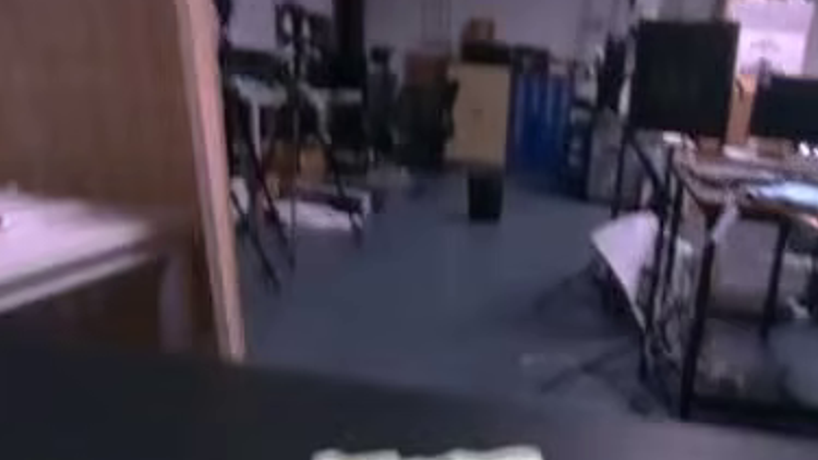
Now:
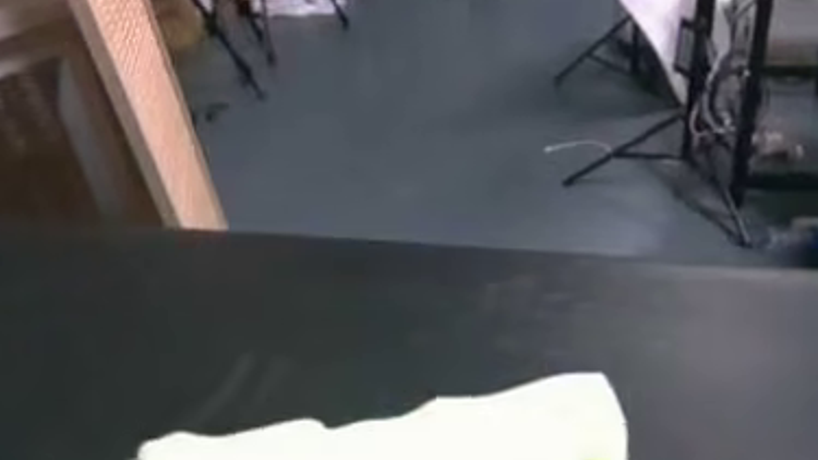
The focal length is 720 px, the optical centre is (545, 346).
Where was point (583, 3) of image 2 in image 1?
[565, 241]
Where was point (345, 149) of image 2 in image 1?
[347, 342]
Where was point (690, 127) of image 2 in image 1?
[646, 352]
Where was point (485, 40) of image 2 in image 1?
[479, 263]
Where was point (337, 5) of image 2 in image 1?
[353, 221]
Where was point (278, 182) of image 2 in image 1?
[284, 363]
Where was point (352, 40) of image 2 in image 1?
[365, 252]
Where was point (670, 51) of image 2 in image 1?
[634, 288]
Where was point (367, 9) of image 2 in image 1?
[380, 227]
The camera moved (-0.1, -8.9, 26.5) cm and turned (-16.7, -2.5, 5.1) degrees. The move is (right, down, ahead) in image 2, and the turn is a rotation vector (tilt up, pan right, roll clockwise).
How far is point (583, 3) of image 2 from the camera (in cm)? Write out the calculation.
Match in image 1: (565, 241)
Lens distortion: small
Without the rotation = (565, 241) rotated by (16.7, 2.5, -5.1) degrees = (580, 7)
Shift in y = 7 - 3 = 4 px, too small to triangulate
Depth ≈ 421.1 cm
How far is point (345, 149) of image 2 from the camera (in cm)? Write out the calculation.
Match in image 1: (347, 342)
Lens distortion: small
Without the rotation = (347, 342) rotated by (16.7, 2.5, -5.1) degrees = (364, 144)
Shift in x = 364 - 345 = 19 px
Pixels from centre = 364 - 545 = -181 px
Depth = (focal length × move right - pixels from centre × move ahead) / shift = (720 × (-0.1) - (-181) × 26.5) / 19 = (-72 - (-4796.5)) / 19 = 4724.5 / 19 = 248.7 cm
